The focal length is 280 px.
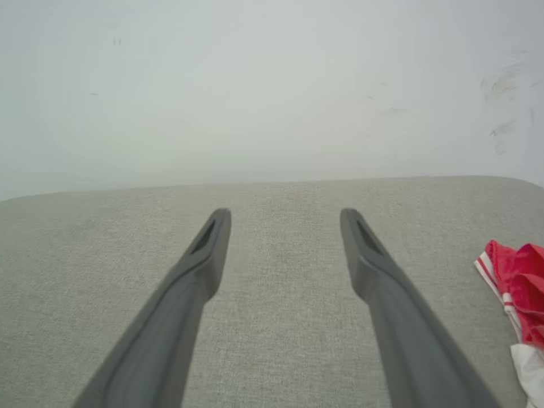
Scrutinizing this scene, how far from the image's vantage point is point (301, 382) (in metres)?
0.21

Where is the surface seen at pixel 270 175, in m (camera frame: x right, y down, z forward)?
(-0.003, -0.070, 0.669)

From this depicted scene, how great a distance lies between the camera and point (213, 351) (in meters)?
0.23

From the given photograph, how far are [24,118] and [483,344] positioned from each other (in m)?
1.00

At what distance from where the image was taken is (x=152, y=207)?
0.46 metres

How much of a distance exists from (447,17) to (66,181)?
38.71 inches

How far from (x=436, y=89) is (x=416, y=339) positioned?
58.8cm

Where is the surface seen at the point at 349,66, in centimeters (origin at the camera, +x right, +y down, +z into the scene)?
(14.8, -26.3, 51.7)

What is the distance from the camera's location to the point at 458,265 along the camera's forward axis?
27.6 cm

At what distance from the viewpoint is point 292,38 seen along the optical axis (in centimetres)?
50.8

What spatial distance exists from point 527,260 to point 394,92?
40.1 cm

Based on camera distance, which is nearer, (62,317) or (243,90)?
(62,317)

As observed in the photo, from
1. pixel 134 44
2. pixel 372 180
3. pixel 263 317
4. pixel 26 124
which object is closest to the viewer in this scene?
pixel 263 317

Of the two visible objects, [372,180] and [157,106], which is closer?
[372,180]

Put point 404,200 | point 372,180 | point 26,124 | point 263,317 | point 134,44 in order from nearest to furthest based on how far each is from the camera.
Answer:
point 263,317, point 404,200, point 372,180, point 134,44, point 26,124

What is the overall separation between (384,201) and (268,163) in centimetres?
32.6

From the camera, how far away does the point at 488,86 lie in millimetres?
491

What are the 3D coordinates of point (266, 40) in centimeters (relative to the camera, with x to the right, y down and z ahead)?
(-1.1, -30.9, 51.7)

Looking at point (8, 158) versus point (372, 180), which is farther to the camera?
point (8, 158)

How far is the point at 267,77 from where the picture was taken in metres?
0.55

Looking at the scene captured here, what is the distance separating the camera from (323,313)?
0.816 ft

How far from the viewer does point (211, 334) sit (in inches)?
9.70

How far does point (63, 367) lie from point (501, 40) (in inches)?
29.73
